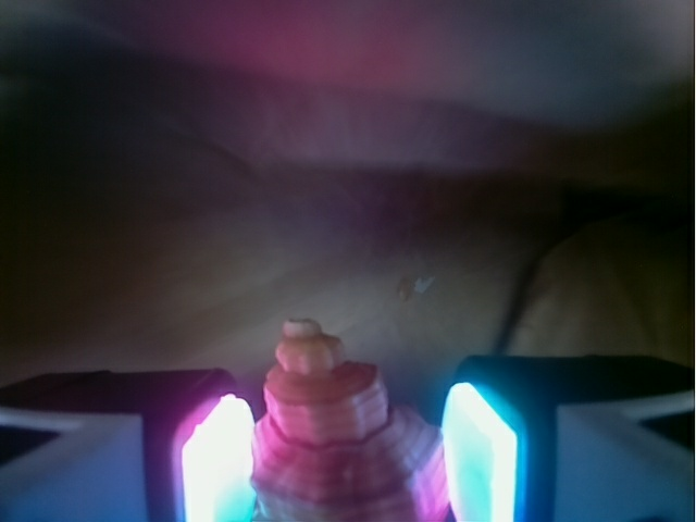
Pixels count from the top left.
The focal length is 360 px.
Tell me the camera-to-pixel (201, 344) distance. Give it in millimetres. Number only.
111
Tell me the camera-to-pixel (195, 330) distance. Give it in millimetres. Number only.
112
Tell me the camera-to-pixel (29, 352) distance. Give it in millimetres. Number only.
108
